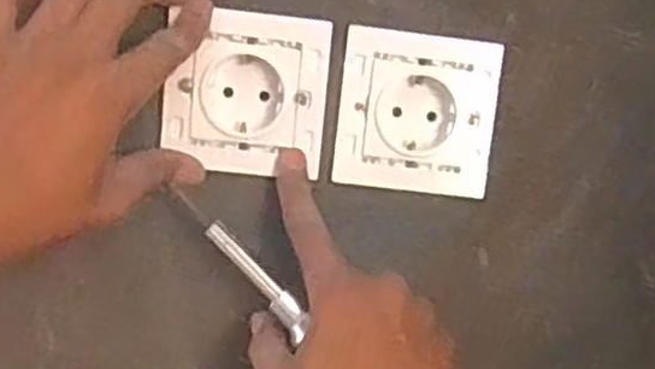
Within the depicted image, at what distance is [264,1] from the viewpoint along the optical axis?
441 mm

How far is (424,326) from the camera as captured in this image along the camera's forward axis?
1.301 ft

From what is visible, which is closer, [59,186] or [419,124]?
[59,186]

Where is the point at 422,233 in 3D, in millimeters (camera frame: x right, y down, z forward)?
(52, 27, 456)

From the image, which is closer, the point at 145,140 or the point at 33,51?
the point at 33,51

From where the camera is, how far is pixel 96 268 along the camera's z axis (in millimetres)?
440

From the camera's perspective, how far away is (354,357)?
1.219ft

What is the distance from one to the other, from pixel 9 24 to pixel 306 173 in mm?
156

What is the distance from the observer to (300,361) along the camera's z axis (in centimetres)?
38.4

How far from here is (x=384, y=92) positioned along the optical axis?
45.2 centimetres

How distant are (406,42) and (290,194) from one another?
101 millimetres

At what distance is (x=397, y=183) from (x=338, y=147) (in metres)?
0.037

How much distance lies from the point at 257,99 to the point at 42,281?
0.146 m

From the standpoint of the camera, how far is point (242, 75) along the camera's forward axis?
0.455 m

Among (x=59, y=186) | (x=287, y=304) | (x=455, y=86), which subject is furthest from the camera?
(x=455, y=86)

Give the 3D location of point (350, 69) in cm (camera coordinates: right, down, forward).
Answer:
(1.3, -5.9, 44.6)

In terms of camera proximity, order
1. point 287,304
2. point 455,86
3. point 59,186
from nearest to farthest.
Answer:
point 59,186 → point 287,304 → point 455,86

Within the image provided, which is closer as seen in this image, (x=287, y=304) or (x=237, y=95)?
(x=287, y=304)

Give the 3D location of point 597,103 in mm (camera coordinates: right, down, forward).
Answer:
(147, -44, 457)

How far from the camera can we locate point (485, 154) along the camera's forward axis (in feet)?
1.485

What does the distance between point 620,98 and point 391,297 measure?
0.176 m

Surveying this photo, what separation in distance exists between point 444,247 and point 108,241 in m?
0.177

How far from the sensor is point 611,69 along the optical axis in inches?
17.98
